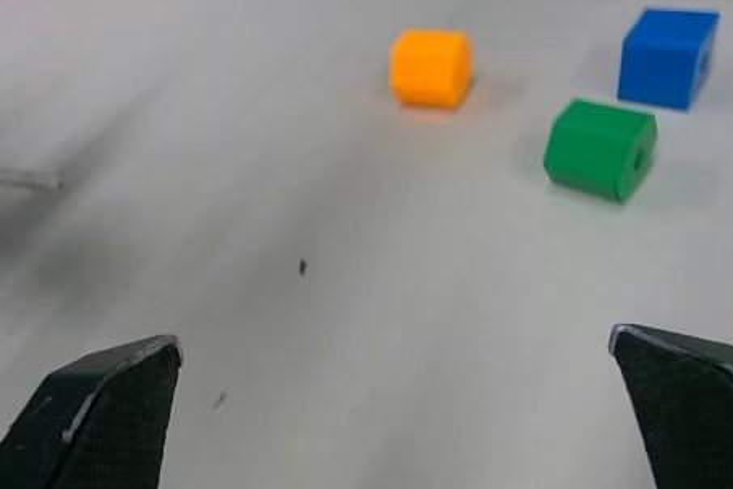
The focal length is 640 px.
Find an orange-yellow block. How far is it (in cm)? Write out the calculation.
Location: (431, 59)
Edge pixels: (390, 68), (470, 68)
Span in the image = 470 - 390 = 80 px
Physical span ≈ 3.6 cm
Depth = focal length · physical span / span in the image = 640 · 3.6 / 80 = 28.8 cm
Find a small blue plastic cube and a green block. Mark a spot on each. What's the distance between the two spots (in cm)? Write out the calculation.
Small blue plastic cube: at (669, 49), depth ≈ 24.5 cm
Green block: at (601, 146), depth ≈ 21.8 cm
Offset across the image ≈ 5.9 cm
Depth offset = 24.5 - 21.8 = 2.7 cm
Distance = √(offset across the image² + depth offset²) = √(5.9² + 2.7²) = 6.5 cm
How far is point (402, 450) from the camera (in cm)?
17.9
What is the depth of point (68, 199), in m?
0.31
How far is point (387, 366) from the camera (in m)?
0.20
